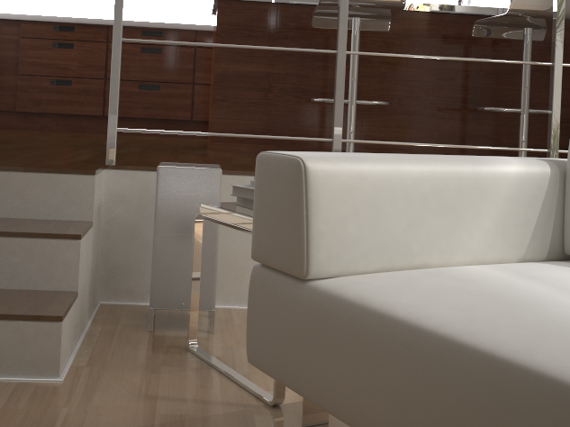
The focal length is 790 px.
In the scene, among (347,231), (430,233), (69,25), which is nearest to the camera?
(347,231)

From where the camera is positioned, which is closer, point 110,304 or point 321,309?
point 321,309

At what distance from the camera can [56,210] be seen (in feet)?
7.63

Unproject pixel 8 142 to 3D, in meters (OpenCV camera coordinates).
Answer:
(-1.28, -0.32, 3.59)

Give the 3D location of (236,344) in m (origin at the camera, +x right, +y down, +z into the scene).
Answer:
(-0.14, 0.36, 2.27)

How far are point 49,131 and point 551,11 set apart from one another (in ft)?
11.3

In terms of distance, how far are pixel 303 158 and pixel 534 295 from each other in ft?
1.36

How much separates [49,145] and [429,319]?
2.79 metres

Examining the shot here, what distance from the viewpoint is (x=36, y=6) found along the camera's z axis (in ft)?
19.3

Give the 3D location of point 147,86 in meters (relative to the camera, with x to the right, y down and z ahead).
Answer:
(-0.97, -0.89, 5.46)

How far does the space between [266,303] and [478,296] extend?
39cm

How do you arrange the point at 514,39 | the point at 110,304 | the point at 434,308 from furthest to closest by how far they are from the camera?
the point at 514,39 → the point at 110,304 → the point at 434,308

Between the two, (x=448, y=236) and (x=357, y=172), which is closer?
(x=357, y=172)

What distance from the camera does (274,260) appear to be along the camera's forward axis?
54.9 inches

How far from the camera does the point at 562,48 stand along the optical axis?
2715mm

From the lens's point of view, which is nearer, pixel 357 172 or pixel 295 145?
pixel 357 172

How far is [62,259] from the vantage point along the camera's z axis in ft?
6.89

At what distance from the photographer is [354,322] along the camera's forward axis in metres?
1.20

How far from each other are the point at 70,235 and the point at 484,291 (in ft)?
4.04

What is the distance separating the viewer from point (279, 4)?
3821 millimetres

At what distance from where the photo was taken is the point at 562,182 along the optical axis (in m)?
1.64

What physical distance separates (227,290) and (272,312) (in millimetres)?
1284

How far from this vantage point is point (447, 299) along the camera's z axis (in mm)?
1174
